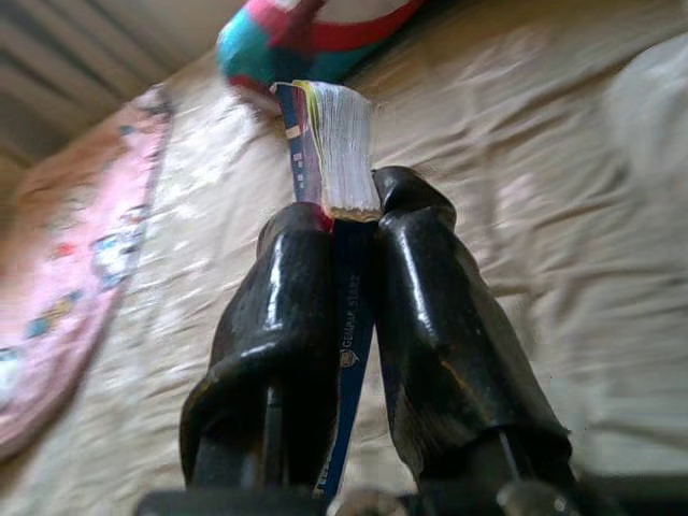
The comic book at pixel (328, 139) appears at a camera distance of 89mm.
A string stretched from the comic book at pixel (328, 139) to the surface at (514, 473) would measure 68mm.
The camera sees the surface at (57, 500) at a depth of 594mm.
From the viewpoint, the surface at (175, 124) is farther than the surface at (442, 497) by approximately 1036mm.
The surface at (162, 212) appears at a camera distance of 886mm.
The vector from the surface at (530, 310) to the surface at (270, 189) has a length of 476mm.
Comparing how far the surface at (530, 310) and the surface at (270, 189) are from the camera, the nearer is the surface at (530, 310).
